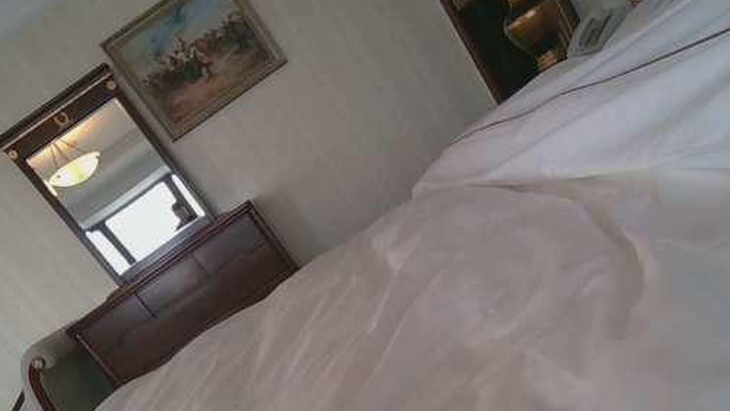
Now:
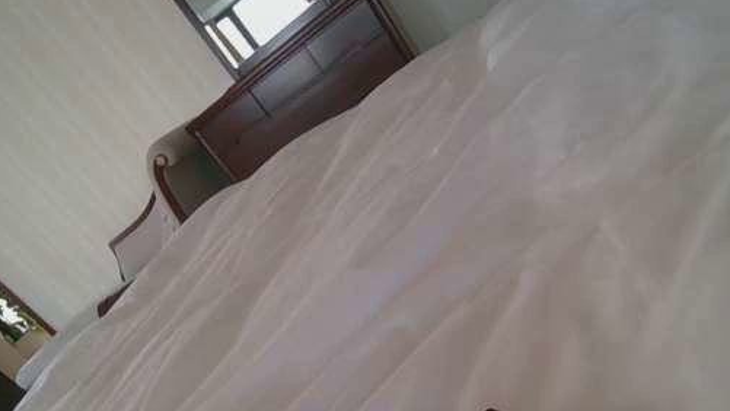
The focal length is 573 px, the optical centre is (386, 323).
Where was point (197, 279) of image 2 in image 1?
out of view
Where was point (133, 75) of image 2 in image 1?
[9, 283]
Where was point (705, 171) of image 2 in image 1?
[583, 313]
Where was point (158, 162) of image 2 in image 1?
[35, 365]
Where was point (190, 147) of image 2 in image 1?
[69, 349]
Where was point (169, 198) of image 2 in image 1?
[44, 402]
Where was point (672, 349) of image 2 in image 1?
[596, 403]
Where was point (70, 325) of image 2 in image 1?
out of view
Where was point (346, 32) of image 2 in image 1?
[230, 243]
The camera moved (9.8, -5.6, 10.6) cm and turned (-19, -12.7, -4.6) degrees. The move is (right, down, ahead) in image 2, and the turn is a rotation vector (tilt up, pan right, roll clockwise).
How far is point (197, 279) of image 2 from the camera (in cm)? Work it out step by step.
Match in image 1: out of view, so can't triangulate
Depth by eye ≈ 79.3 cm
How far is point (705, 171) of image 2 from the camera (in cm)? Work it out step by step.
Match in image 1: (583, 313)
Lens distortion: small
Corrected for the turn = (583, 313) rotated by (19, 12.7, 4.6) degrees = (768, 126)
Parallax in x = 768 − 705 = 63 px
Pixels from centre = 768 − 386 = 382 px
Depth = (focal length × move right − pixels from centre × move ahead) / parallax = (573 × 9.8 − 382 × 10.6) / 63 = (5615.4 − 4049.2) / 63 = 1566.2 / 63 = 24.9 cm
